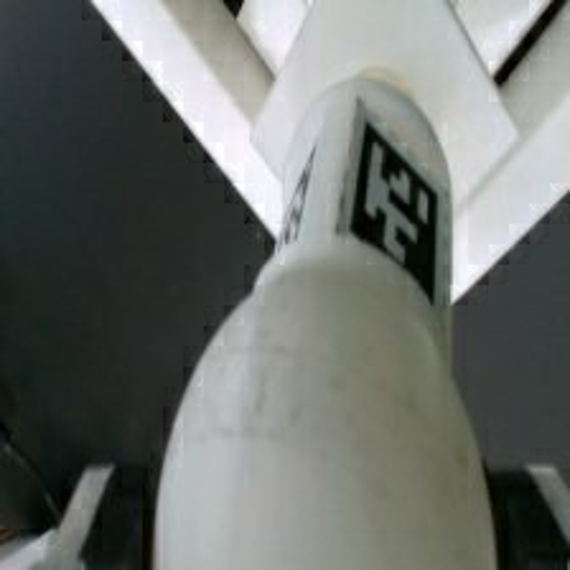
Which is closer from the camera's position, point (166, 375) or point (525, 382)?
point (525, 382)

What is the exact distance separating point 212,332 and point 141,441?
122 millimetres

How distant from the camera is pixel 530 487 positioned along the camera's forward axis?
0.09m

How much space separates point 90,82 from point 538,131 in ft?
0.68

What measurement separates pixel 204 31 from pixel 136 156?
0.08 m

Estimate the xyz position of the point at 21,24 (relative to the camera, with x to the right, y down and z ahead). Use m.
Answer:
(-0.137, -0.074, 0.205)

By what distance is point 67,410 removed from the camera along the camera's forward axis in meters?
0.35

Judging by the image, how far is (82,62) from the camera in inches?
8.15

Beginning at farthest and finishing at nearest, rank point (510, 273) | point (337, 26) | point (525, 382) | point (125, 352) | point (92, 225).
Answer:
1. point (125, 352)
2. point (92, 225)
3. point (525, 382)
4. point (510, 273)
5. point (337, 26)

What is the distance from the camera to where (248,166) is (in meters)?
0.18

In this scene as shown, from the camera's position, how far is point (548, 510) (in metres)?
0.08

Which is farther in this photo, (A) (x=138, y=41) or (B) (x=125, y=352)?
(B) (x=125, y=352)

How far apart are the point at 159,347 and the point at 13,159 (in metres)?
0.11

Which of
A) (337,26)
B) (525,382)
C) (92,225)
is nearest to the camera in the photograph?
(337,26)

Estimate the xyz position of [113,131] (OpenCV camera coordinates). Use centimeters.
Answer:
(-9.6, -4.6, 22.1)

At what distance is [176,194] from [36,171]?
91 mm

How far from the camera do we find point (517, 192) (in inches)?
5.99

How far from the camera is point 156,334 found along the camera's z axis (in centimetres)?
28.4

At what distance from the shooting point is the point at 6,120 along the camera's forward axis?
0.767 ft

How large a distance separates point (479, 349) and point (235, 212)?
0.14 m

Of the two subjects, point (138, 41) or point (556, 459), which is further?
point (556, 459)

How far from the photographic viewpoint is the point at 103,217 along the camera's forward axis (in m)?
0.25

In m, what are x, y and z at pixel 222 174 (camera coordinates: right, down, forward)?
(-0.036, -0.032, 0.217)
